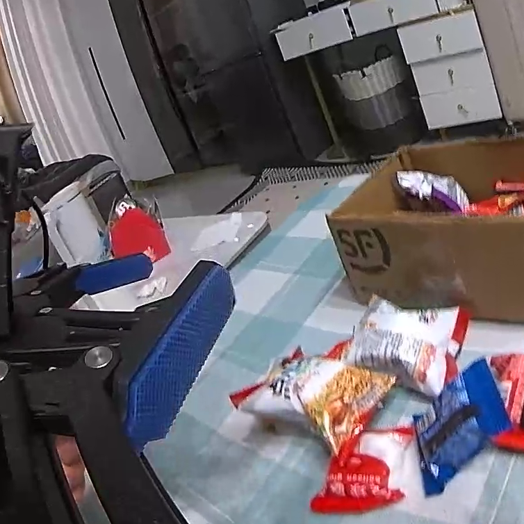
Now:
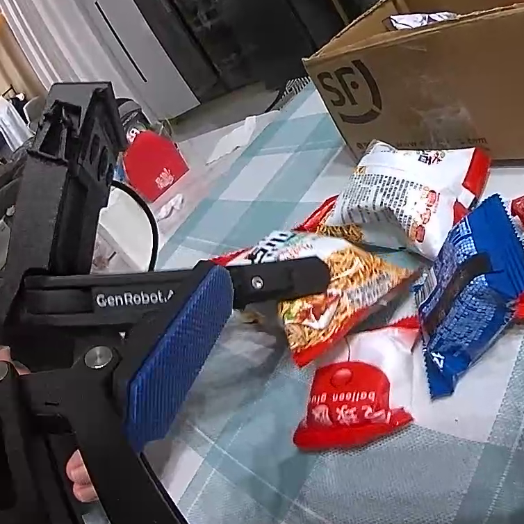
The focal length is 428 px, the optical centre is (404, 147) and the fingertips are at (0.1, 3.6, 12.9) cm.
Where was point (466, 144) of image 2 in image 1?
[454, 303]
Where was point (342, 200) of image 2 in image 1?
[356, 347]
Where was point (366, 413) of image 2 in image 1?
[373, 490]
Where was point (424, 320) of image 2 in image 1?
[425, 440]
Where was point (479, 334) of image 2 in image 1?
[466, 455]
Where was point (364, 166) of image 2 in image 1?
[374, 321]
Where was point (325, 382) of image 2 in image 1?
[340, 466]
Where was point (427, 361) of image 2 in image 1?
[424, 467]
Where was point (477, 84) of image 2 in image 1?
[473, 262]
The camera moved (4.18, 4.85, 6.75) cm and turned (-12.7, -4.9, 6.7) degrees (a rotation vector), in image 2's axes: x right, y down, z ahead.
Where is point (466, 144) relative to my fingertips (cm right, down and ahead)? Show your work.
In image 1: (454, 303)
Lens distortion: too large to triangulate
Estimated depth ≈ 28.8 cm
Right of the camera = (x − centre x) × depth ÷ focal length = (466 − 404) × 28.8 ÷ 428 = 4.2 cm
Down from the camera = (y − centre y) × depth ÷ focal length = (144 − 147) × 28.8 ÷ 428 = -0.2 cm
From the fingertips = (right, down, depth) − fingertips = (4.2, -0.2, 28.8) − (0.1, 3.6, 12.9) = (4.1, -3.8, 15.9) cm
Between the fingers? no
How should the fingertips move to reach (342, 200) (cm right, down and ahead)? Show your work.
In image 1: (356, 347)
Lens distortion: large, but it mostly cancels out here
Corrected for the turn = (356, 347) rotated by (12.7, 4.9, -6.7) degrees = (412, 242)
Shift in x = 412 − 342 = 70 px
Pixels from centre = 412 − 404 = 8 px
Depth = (focal length × move right − pixels from centre × move ahead) ÷ shift = (428 × 4.18 − 8 × 6.75) ÷ 70 = (1789.04 − 54) ÷ 70 = 1735.04 ÷ 70 = 24.8 cm
Right of the camera = (x − centre x) × depth ÷ focal length = (342 − 404) × 24.8 ÷ 428 = -3.6 cm
Down from the camera = (y − centre y) × depth ÷ focal length = (200 − 147) × 24.8 ÷ 428 = 3.1 cm
From the fingertips = (right, down, depth) − fingertips = (-3.6, 3.1, 24.8) − (0.1, 3.6, 12.9) = (-3.7, -0.5, 11.9) cm
Between the fingers? no
